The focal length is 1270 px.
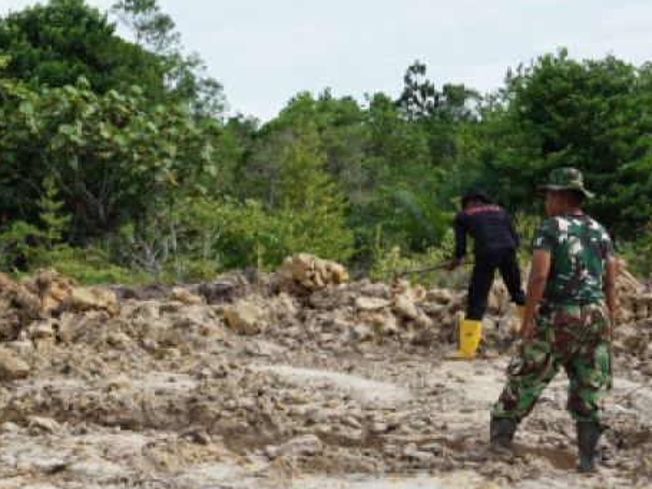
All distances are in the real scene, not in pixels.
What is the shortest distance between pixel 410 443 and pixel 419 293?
5626 millimetres

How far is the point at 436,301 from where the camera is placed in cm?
1292

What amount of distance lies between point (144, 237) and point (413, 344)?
1255cm

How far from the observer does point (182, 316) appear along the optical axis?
475 inches

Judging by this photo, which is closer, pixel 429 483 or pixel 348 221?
pixel 429 483

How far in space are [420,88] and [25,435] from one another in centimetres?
4357

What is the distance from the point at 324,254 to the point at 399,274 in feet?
11.3

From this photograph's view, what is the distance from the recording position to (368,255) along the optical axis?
22.1m

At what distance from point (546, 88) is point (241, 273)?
34.9 ft

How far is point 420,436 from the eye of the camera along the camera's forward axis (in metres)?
7.90

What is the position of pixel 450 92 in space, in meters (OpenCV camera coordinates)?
(4.51, -5.63, 48.37)

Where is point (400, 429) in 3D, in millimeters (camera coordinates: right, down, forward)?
(447, 1143, 8076)

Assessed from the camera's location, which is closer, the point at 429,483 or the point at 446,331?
the point at 429,483

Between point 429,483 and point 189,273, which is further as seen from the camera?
point 189,273

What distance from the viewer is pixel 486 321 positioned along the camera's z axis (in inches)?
488

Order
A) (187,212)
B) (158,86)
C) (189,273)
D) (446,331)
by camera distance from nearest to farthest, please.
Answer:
(446,331) < (189,273) < (187,212) < (158,86)

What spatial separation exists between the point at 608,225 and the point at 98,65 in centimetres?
1123

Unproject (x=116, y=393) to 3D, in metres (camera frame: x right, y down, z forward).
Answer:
(-1.51, 1.08, 9.14)

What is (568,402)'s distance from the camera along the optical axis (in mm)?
7484

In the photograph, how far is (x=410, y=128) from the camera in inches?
1542

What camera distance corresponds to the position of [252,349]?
11463 mm

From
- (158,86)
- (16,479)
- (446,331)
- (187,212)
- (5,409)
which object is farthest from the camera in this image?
(158,86)

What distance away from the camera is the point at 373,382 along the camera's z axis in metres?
10.0
